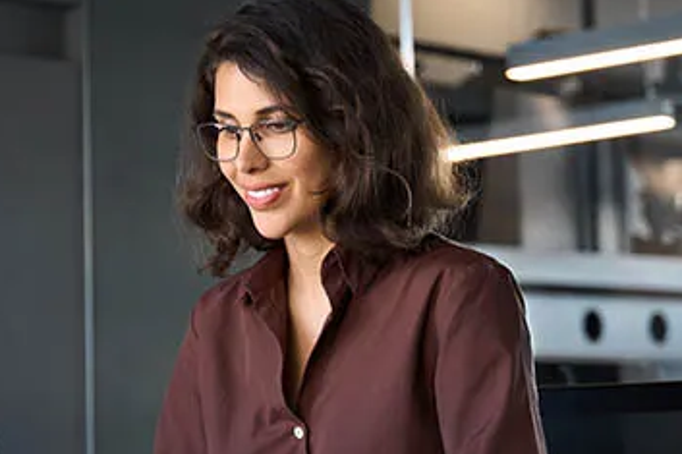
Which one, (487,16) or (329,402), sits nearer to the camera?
(329,402)

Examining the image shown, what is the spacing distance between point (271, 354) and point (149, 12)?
3219 millimetres

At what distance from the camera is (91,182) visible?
513 centimetres

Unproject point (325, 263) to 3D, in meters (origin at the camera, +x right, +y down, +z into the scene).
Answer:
(-0.02, 0.05, 2.19)

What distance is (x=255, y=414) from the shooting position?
216cm

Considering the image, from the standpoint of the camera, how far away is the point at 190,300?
209 inches

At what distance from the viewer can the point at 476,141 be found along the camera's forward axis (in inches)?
170

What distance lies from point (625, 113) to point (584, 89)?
0.12 meters

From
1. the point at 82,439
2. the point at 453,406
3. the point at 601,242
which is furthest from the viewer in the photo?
the point at 82,439

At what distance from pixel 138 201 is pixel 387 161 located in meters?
3.08

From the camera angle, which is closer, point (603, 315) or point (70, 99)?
point (603, 315)

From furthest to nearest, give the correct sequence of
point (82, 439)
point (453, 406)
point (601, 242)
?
point (82, 439) > point (601, 242) > point (453, 406)

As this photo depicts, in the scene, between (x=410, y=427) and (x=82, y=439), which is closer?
(x=410, y=427)

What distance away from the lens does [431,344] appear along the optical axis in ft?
6.78

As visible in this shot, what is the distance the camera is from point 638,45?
4.17 meters

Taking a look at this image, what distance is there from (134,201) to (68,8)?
1.97 feet

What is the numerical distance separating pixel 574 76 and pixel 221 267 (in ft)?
6.58

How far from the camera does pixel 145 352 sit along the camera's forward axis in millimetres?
5181

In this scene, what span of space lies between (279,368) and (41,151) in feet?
9.83

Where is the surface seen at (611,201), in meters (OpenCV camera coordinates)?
(0.63, -0.06, 4.16)

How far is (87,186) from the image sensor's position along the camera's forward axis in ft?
16.8

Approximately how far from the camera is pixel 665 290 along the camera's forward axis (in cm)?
407

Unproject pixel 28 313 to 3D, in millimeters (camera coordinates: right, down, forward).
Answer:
(-879, 244, 4965)
